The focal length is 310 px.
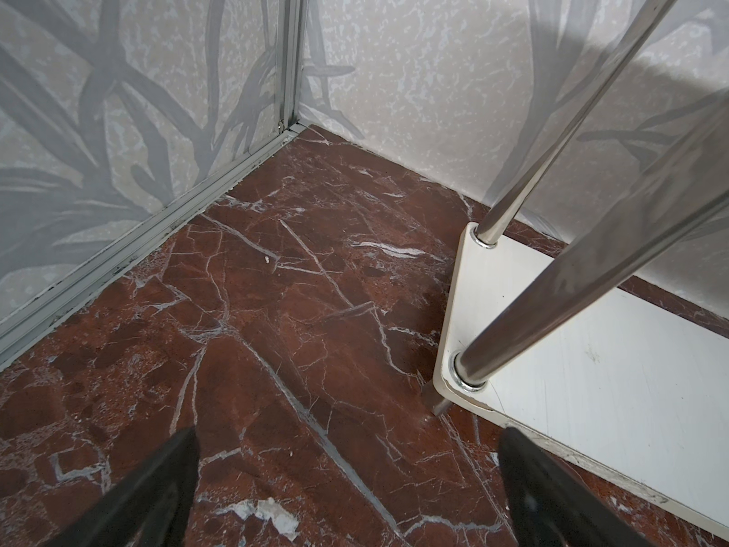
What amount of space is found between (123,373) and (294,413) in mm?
136

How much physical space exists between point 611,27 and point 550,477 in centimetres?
49.7

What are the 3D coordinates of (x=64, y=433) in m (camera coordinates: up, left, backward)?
(-0.102, 0.206, -0.201)

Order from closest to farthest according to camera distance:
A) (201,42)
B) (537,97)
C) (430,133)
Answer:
(201,42)
(537,97)
(430,133)

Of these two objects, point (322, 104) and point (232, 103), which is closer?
point (232, 103)

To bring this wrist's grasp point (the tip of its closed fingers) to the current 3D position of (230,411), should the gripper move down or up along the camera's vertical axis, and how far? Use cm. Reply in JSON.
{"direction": "down", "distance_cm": 5.1}

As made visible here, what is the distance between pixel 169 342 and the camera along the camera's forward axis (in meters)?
0.254

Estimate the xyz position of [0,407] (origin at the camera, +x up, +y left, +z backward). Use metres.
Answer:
(-0.086, 0.250, -0.200)

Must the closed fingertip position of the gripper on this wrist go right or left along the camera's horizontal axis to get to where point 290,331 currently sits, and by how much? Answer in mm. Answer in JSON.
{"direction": "left", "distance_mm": 67}

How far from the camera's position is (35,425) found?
0.199m

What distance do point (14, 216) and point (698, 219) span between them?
0.440m

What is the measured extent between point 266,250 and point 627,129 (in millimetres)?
494

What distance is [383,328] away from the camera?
319mm

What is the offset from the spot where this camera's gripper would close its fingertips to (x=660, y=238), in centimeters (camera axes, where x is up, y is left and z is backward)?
(6.3, -11.4, -2.4)

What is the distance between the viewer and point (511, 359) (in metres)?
0.196

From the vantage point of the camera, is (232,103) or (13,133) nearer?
(13,133)

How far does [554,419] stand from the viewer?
233 mm

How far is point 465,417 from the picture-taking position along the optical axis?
0.286 metres

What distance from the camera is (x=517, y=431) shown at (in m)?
0.090

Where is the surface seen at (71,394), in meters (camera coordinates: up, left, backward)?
(-0.083, 0.214, -0.215)

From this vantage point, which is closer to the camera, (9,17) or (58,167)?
(9,17)

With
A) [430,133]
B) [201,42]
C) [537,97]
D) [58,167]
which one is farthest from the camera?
[430,133]

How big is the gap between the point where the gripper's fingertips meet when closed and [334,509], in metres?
0.164

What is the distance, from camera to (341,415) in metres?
0.257

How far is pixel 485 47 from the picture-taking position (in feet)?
1.381

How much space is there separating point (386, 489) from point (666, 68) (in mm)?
530

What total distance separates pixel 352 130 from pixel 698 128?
502mm
